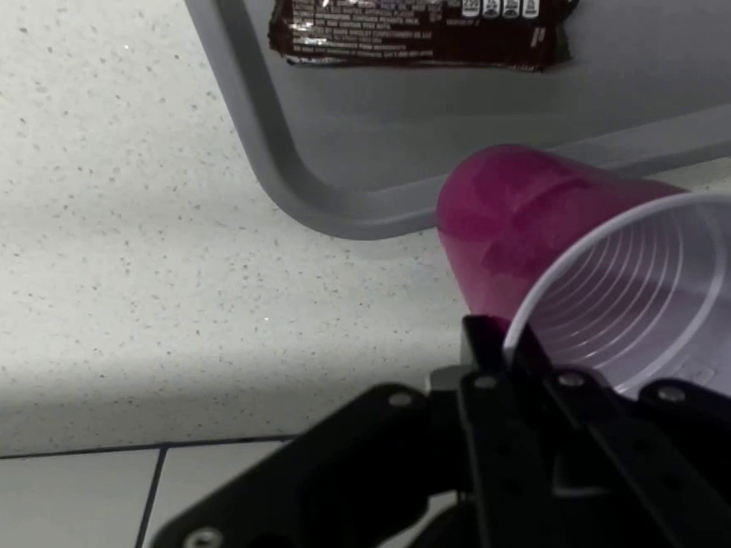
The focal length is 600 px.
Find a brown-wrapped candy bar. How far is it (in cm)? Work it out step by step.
Position in the image: (326, 31)
Endpoints: (269, 35), (565, 35)
Apparent span = 565 - 269 = 296 px
Real span ≈ 12.5 cm
Distance = focal length * real span / apparent span = 600 * 12.5 / 296 = 25.3 cm
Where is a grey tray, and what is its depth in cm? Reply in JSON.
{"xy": [698, 79], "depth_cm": 29.5}
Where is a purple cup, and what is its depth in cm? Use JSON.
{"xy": [654, 276], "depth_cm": 20.3}
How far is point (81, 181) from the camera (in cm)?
30.4
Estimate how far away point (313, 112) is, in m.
0.289
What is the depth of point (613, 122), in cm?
30.5
